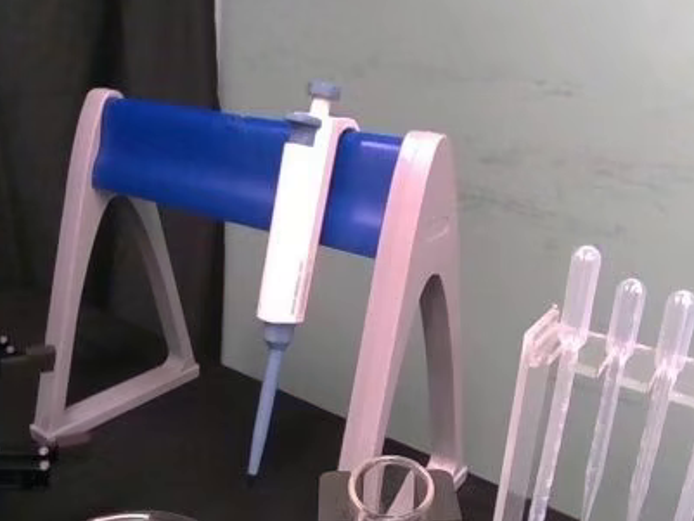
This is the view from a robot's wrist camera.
Along the optical axis, the surface at (224,367) is offset behind the surface at (381,433) by 30.1 centimetres.
The 3D distance between the surface at (353,135) and the surface at (381,433) comes to 17.2 centimetres.
Relative to the camera, the surface at (267,321) sits at a depth of 39.1 centimetres.
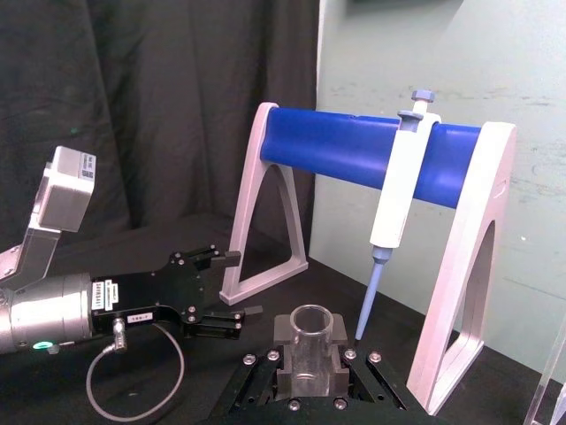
Along the optical axis, the surface at (261,115) is offset behind the surface at (460,377) by 7.7 centimetres.
The 3D distance between the surface at (276,17) and the surface at (531,262) comes to 72.2 centimetres.
Relative to the camera, the surface at (276,17) sits at a depth of 76.9 centimetres.
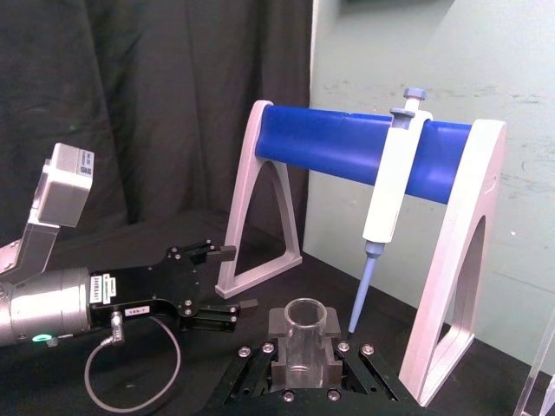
Along the optical axis, the surface at (285,189) is offset behind the surface at (141,399) by 18.6 centimetres.
The 3D distance between the surface at (234,289) and the surface at (247,271) comes to 4.9 centimetres.
Relative to the camera, the surface at (51,234) sits at a depth of 23.2 centimetres.
